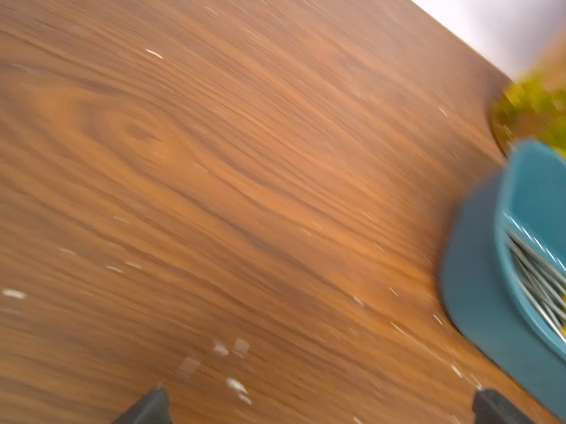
The distance between the lens and the dark teal storage box at (478, 284) is 17cm.
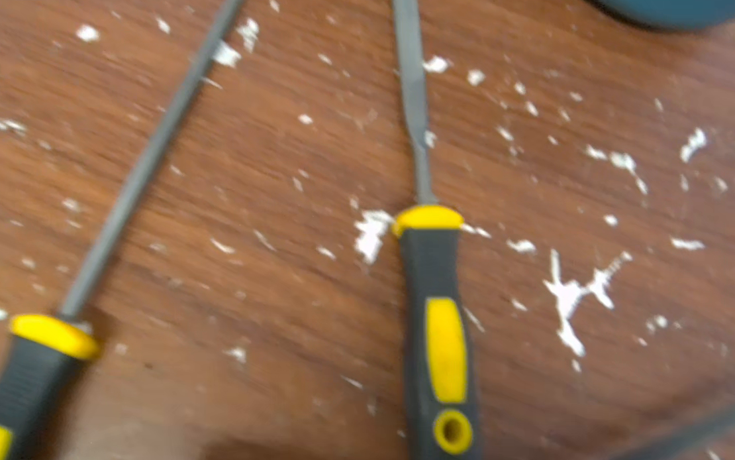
The distance between the lens and the surface at (42, 201) is 11cm.
